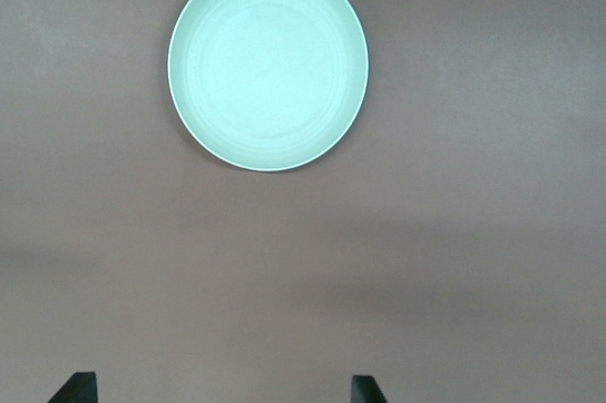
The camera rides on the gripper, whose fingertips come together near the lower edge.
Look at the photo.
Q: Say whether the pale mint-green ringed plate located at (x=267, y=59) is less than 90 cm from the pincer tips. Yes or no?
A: yes
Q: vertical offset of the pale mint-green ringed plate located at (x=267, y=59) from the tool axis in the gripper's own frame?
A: 21.4 cm up
